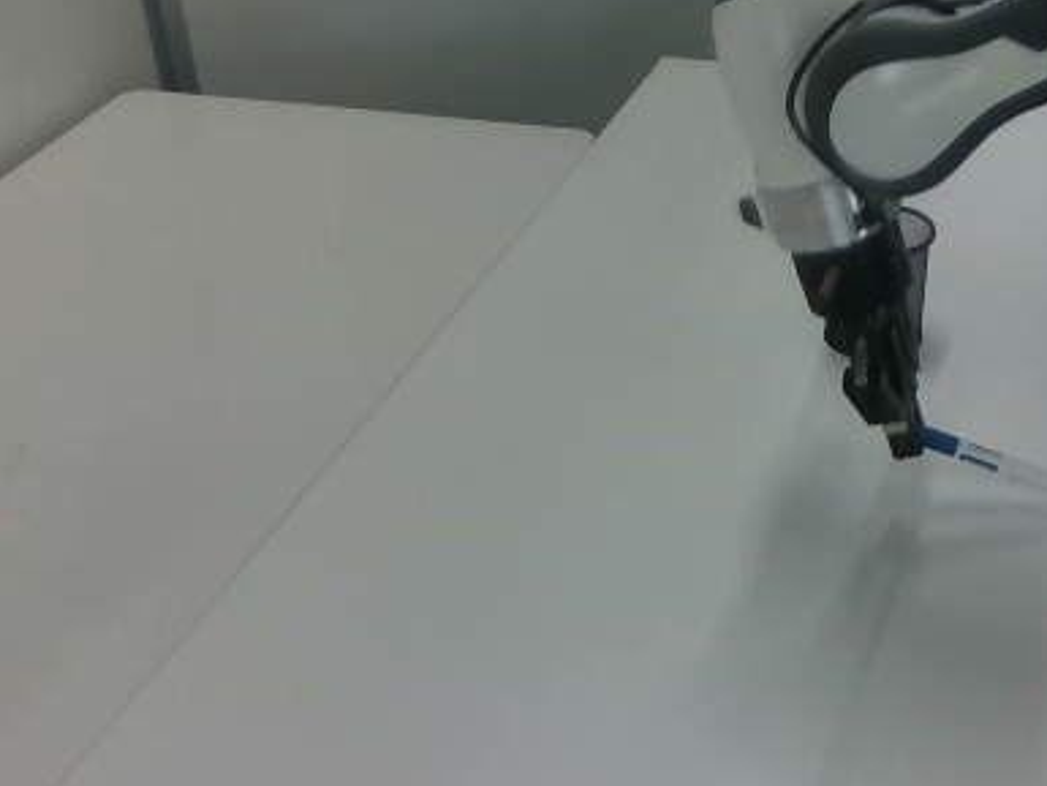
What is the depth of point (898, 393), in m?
1.146
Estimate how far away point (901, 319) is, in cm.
114.5
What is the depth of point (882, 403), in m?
1.119
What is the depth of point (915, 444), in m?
1.173
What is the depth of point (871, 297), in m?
1.098
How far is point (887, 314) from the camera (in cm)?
114.4
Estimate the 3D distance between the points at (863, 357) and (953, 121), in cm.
22.5
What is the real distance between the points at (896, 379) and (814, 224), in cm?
13.6
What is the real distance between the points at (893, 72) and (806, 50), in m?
0.116
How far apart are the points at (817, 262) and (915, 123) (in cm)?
18.5
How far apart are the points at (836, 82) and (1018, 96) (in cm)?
9.9
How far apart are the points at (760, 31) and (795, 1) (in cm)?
2.7
